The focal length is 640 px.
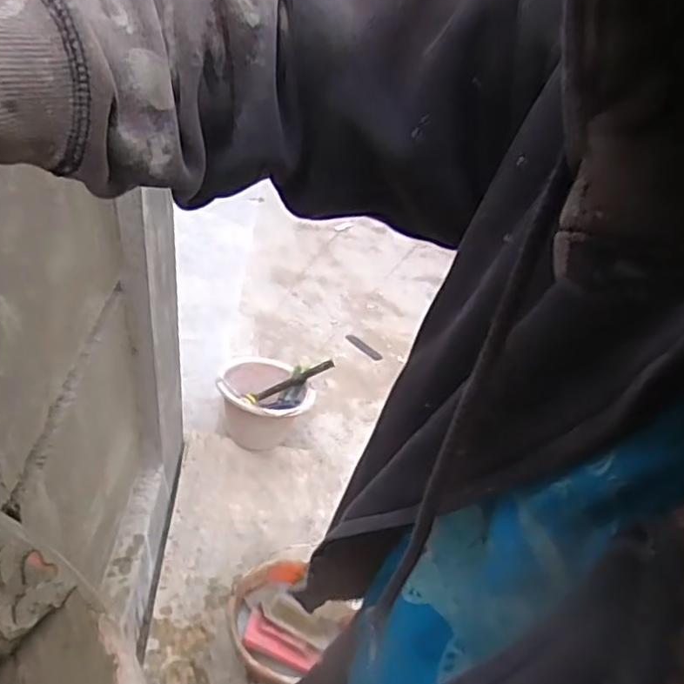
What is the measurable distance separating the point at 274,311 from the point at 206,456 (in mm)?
800

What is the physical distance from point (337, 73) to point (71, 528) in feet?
2.527

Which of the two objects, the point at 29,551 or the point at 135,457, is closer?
the point at 29,551

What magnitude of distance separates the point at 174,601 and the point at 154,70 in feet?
3.792

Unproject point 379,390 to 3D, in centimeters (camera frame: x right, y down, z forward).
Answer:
(10.0, 14.0, 182.0)

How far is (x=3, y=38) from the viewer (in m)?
0.229

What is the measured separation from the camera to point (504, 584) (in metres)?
0.285

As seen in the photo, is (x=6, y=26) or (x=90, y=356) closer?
(x=6, y=26)

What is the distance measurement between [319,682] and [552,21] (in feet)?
2.002

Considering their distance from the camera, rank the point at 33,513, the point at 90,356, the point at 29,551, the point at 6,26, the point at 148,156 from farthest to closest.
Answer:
1. the point at 90,356
2. the point at 33,513
3. the point at 29,551
4. the point at 148,156
5. the point at 6,26

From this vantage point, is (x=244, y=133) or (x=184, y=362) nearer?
(x=244, y=133)

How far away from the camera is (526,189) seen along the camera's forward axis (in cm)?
28.2

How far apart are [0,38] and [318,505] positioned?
135.1cm

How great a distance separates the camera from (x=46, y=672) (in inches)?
14.08

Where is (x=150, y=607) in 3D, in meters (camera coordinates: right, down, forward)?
(-0.371, 0.516, 1.177)

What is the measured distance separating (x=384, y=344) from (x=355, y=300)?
1.005ft

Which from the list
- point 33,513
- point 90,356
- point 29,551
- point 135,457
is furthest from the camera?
point 135,457

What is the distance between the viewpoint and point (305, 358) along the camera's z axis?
75.37 inches

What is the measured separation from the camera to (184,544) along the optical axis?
1.292 metres

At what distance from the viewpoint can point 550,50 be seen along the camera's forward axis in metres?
0.275

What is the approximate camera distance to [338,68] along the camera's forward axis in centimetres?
31.8

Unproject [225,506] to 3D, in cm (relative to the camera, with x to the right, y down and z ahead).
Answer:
(-26.0, 36.6, 138.3)

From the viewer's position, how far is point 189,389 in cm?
161.6
